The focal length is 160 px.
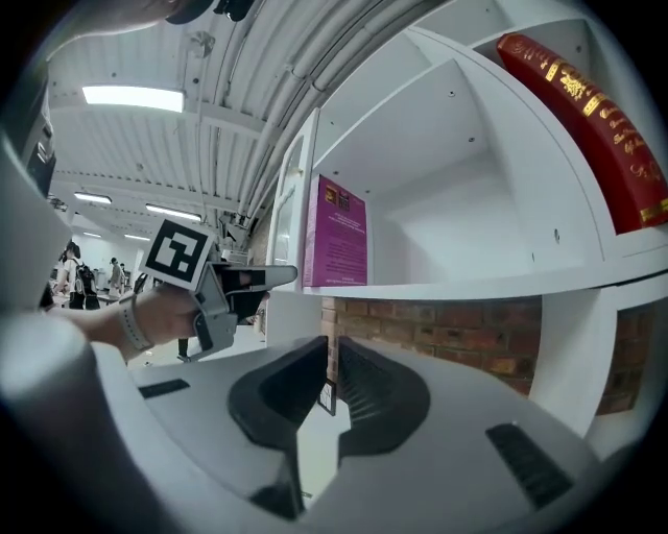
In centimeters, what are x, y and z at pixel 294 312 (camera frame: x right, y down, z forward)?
(-15.4, 19.3, 59.4)

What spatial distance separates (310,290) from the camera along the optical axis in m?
0.296

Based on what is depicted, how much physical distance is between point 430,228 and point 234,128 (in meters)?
1.783

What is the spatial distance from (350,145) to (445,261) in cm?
33.8

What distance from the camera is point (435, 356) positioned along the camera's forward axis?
0.345 meters

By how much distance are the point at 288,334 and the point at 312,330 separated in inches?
4.19

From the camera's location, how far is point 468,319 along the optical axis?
301mm

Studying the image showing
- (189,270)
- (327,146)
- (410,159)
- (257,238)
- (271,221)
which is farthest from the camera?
(257,238)

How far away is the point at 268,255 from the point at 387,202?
440 millimetres

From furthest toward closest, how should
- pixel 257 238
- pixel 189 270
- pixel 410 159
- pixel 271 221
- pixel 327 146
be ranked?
1. pixel 257 238
2. pixel 271 221
3. pixel 327 146
4. pixel 410 159
5. pixel 189 270

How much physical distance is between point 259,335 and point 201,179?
2.434 meters

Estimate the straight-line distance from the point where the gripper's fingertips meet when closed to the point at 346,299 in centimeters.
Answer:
56.2

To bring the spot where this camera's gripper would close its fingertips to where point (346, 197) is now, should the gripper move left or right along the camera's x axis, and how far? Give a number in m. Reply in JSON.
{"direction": "right", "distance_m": 0.036}

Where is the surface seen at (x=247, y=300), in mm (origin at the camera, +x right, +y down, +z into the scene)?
(-116, 51, 194)

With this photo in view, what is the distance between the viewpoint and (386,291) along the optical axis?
0.165 meters

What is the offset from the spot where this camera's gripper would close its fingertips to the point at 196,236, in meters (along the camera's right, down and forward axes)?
(-0.131, -0.080, 0.022)

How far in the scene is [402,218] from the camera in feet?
1.385

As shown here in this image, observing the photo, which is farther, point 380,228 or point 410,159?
point 380,228

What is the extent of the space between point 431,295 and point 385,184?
39.6 cm

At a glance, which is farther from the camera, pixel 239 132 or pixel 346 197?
pixel 239 132

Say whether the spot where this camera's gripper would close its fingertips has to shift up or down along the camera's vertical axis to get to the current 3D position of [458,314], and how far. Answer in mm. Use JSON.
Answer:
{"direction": "down", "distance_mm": 74}

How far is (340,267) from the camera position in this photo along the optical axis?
0.325m

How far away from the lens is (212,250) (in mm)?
145

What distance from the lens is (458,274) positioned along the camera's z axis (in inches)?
11.49

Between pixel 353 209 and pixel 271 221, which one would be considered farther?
pixel 271 221

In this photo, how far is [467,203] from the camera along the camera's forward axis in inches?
11.15

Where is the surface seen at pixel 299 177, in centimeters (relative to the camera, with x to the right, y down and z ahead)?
(-9.7, -23.7, 40.0)
